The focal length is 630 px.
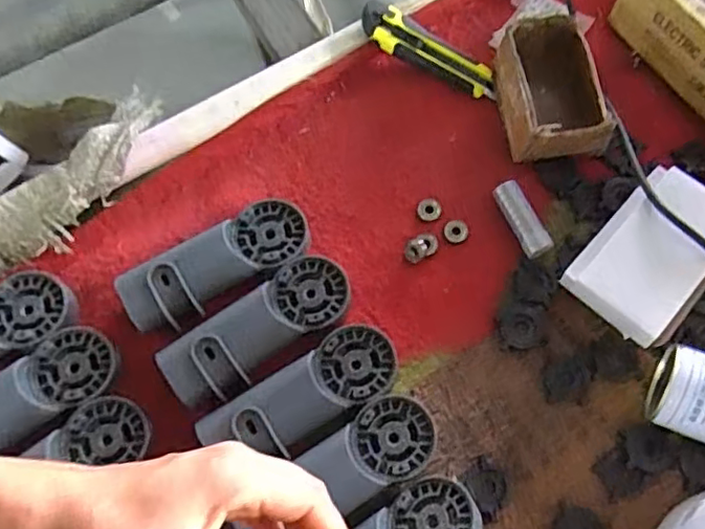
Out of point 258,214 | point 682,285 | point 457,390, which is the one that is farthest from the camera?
point 258,214

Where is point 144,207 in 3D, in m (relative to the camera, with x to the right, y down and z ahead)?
(-0.195, -0.053, 0.622)

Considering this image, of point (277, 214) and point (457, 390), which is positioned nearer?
point (457, 390)

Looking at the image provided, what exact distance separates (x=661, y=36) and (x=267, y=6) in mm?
436

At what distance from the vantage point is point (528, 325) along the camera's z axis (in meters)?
0.527

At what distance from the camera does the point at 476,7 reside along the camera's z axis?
66.8 cm

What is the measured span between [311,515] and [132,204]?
429 millimetres

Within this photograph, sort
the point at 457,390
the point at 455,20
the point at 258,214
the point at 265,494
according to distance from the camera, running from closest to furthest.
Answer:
the point at 265,494, the point at 457,390, the point at 258,214, the point at 455,20

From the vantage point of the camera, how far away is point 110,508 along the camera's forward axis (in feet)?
0.891

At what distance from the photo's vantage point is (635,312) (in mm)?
478

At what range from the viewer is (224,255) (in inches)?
21.69

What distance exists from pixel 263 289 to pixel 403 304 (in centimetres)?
12.2

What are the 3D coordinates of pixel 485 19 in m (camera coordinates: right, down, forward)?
(0.145, -0.265, 0.679)

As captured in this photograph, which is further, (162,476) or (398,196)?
(398,196)

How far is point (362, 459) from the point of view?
483 millimetres

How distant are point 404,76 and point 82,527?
1.642 ft

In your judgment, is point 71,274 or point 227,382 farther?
point 71,274

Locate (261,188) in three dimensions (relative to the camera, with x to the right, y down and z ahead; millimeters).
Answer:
(-85, -72, 616)

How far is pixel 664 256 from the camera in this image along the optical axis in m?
0.477

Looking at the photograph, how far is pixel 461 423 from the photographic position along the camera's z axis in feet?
1.672

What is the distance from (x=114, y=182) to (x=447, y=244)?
313mm

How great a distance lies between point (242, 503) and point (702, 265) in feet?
1.289

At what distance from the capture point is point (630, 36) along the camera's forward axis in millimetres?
625
